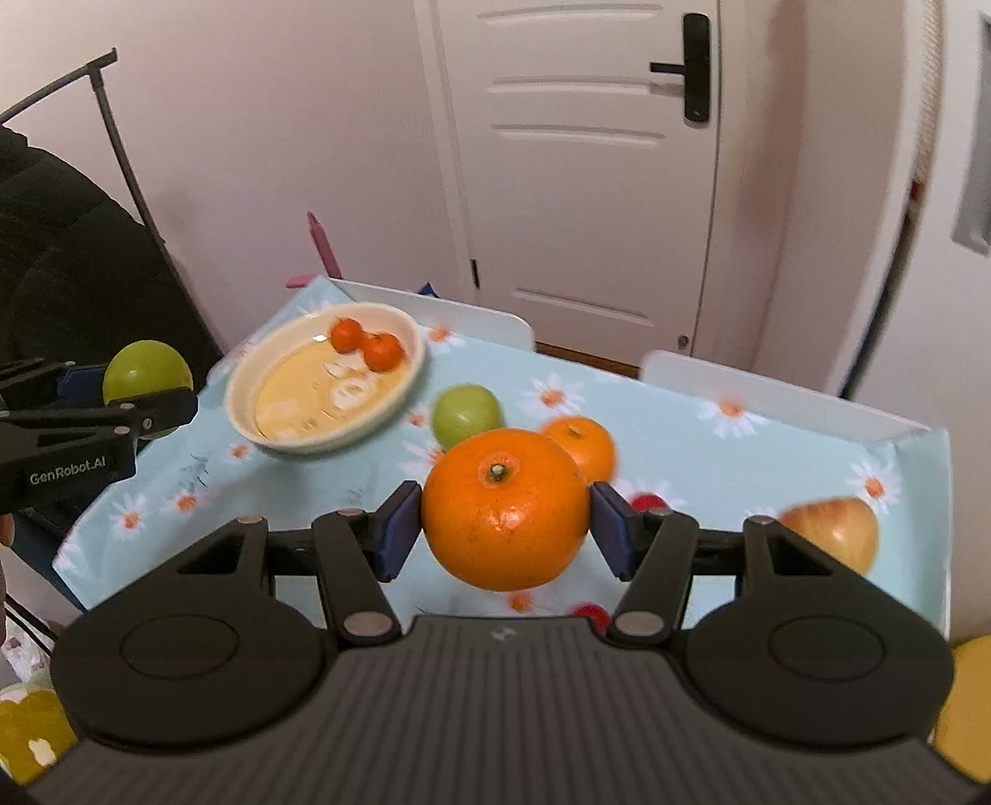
- Can the hand, opened 10 cm, get around the orange located at column 503, row 509?
- yes
- Compute the norm of the vector from the light blue daisy-print cloth located at column 724, row 465 to the cream plate located at column 297, row 334. Give it in cm. Reply in plain English.
- 43.2 cm or so.
- please estimate depth for the orange located at column 503, row 509
Give it in cm. Reply in plain English.
- I'd estimate 11.8 cm.
- Need to know the nearer one: the cream plate or the light blue daisy-print cloth. Reply in plain English.
- It looks like the light blue daisy-print cloth is nearer.
- At what distance from the camera does the green apple located at column 466, row 412 appear, in cm? Reply in plain English.
- The depth is 32.5 cm.
